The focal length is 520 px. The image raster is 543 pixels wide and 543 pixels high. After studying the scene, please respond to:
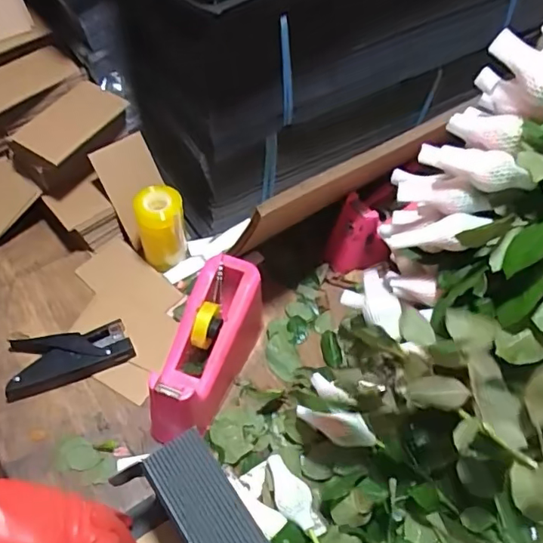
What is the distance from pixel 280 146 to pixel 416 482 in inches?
17.29

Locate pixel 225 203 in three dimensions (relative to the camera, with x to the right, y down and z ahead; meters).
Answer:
(-0.065, -0.089, 0.729)

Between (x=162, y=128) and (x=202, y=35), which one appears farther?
(x=162, y=128)

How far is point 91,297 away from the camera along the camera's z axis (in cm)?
69.0

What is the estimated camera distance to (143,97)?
0.820 metres

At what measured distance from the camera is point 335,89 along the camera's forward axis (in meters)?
0.683

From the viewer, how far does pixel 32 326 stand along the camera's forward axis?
2.199 ft

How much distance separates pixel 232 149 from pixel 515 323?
1.200ft

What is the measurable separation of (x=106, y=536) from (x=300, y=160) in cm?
54.3

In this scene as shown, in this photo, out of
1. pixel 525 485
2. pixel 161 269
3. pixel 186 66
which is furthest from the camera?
pixel 161 269

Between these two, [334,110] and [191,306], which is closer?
[191,306]

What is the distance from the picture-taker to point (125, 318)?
2.214ft

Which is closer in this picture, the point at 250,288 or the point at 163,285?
the point at 250,288

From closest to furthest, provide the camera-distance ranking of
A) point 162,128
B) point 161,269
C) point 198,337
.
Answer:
1. point 198,337
2. point 161,269
3. point 162,128

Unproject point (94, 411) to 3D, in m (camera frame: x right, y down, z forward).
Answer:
(-0.213, 0.168, 0.597)

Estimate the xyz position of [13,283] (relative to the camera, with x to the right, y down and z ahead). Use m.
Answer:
(-0.356, 0.017, 0.696)

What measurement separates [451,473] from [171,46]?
1.912ft

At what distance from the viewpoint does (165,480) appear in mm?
374

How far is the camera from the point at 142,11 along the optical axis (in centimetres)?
69.6

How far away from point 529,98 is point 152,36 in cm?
46.2

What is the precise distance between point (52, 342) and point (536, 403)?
1.714 feet

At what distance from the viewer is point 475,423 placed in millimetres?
407

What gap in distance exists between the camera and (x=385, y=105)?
75.3 centimetres
